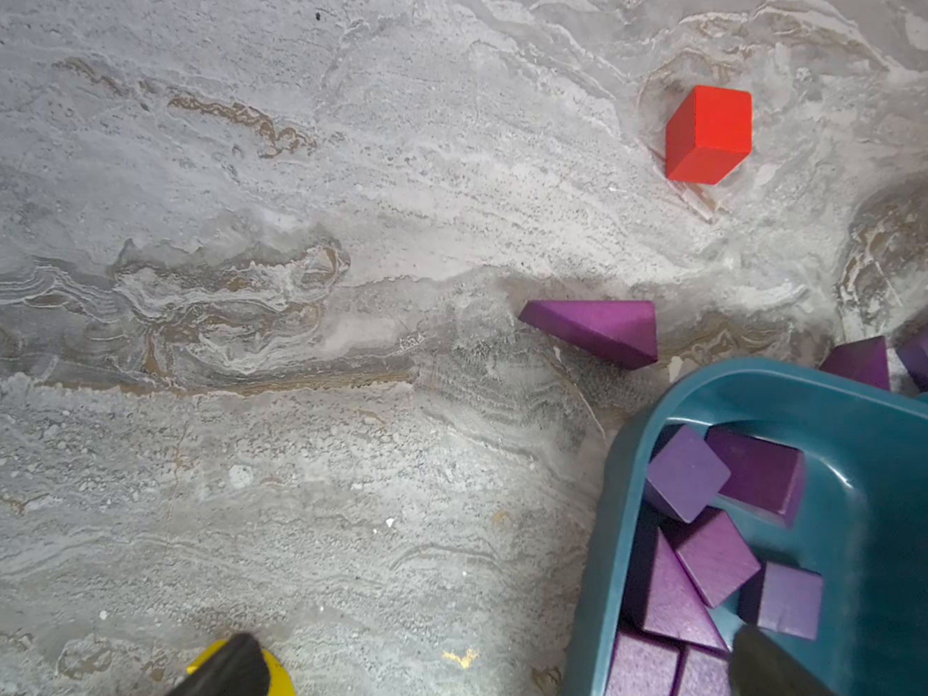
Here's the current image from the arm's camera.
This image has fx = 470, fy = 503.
Q1. Going 70mm along the direction the fingers point: short of the teal storage bin at 910,530 still? Return a boolean.
A1. true

Q2. Need to know: does aligning with the teal storage bin at 910,530 require a leftward move of the jaws? Return a boolean.
A2. false

